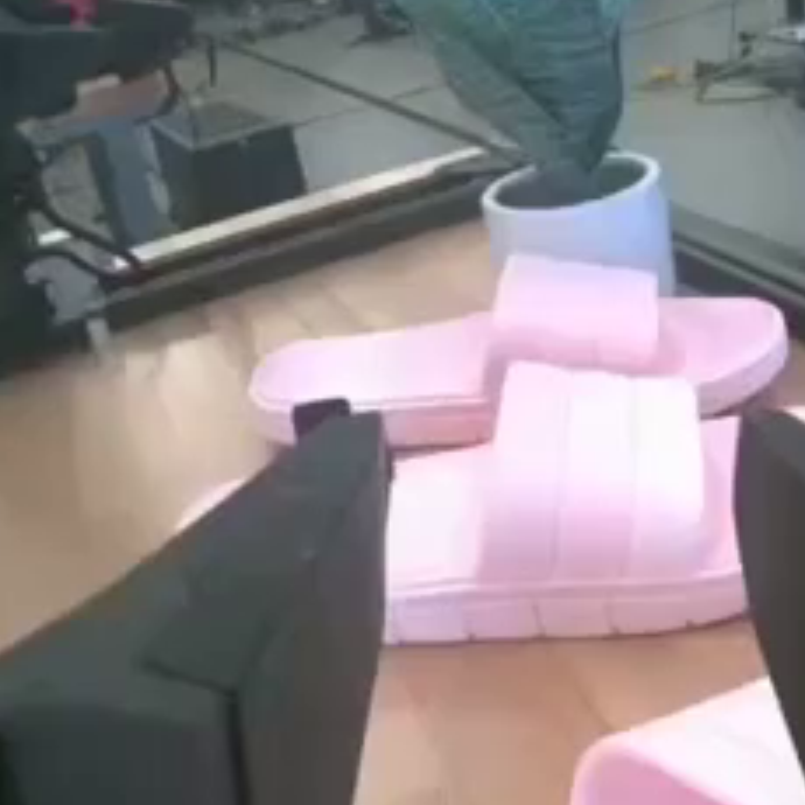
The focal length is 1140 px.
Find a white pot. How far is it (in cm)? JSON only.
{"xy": [614, 229], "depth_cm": 56.6}
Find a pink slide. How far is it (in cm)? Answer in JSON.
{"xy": [582, 316], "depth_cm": 48.7}
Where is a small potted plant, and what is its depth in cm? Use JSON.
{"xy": [519, 12], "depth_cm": 54.4}
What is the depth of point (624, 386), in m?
0.416
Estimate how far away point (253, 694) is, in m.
0.065
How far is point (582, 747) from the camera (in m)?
0.327
